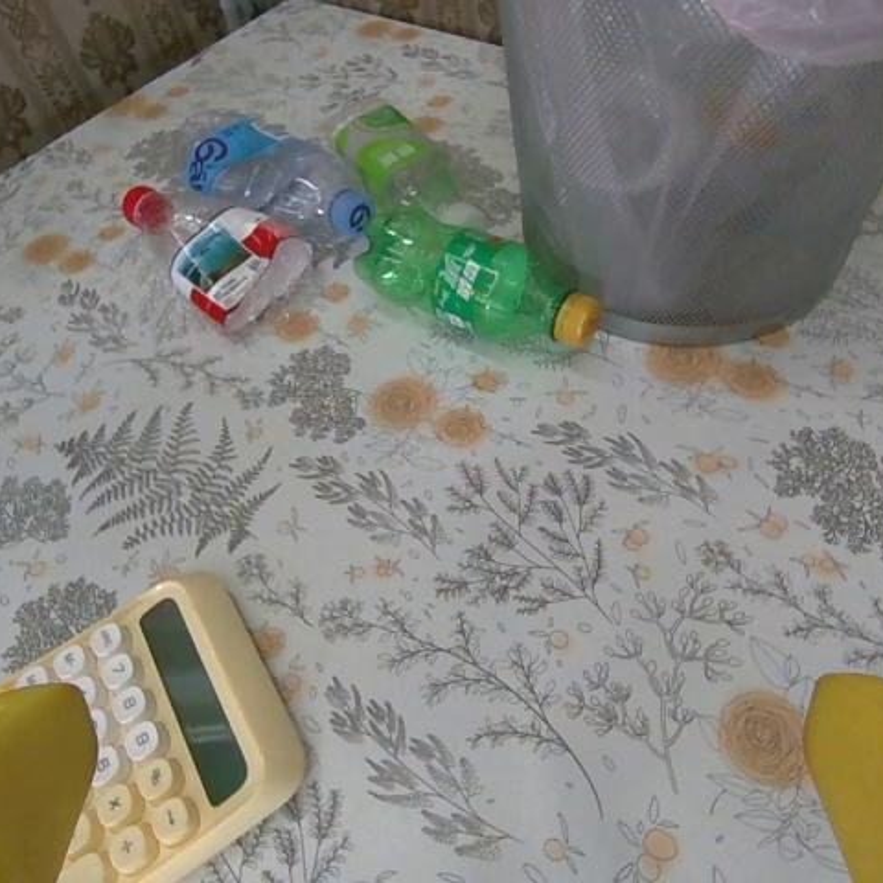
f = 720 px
Dragging the mouse pointer from the green bottle at (x=470, y=276) to the red-capped bottle at (x=234, y=262) in this image, which way would it move, left or right?
Answer: left
If a robot asked for the rightmost of the green bottle at (x=470, y=276) and the red-capped bottle at (x=234, y=262) picked the green bottle at (x=470, y=276), did it make a mistake?
Answer: no
